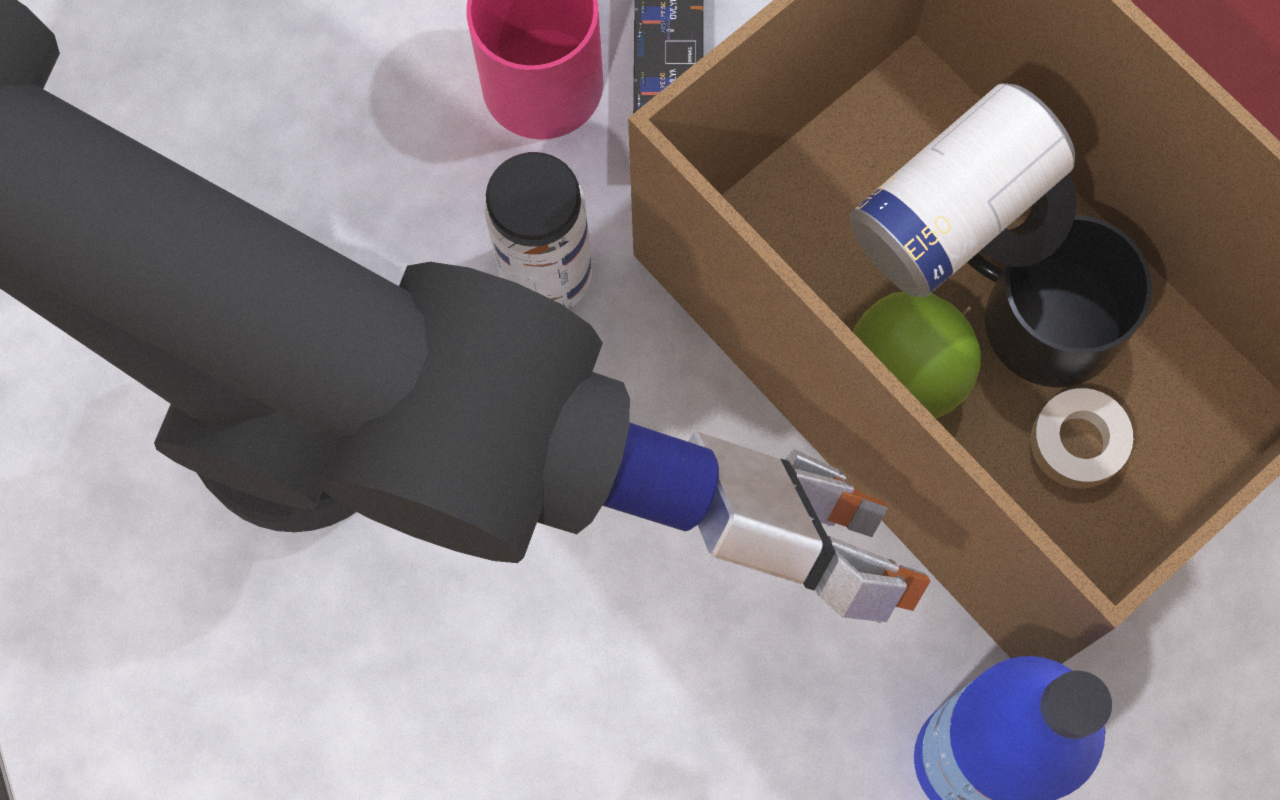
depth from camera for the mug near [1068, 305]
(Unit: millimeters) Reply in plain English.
It's 1234 mm away.
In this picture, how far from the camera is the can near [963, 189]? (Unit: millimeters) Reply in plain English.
1055 mm from the camera.
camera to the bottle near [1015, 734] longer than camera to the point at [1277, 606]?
No.
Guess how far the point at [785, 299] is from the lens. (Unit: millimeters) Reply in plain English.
Roughly 1037 mm from the viewpoint.
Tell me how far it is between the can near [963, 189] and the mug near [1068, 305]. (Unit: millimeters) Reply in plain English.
About 212 mm, straight-line.
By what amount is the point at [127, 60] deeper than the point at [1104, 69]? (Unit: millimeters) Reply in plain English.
Around 179 mm, I think.
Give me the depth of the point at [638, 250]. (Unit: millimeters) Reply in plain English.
About 1234 mm.
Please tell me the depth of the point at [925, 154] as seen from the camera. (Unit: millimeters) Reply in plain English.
That's 1074 mm.
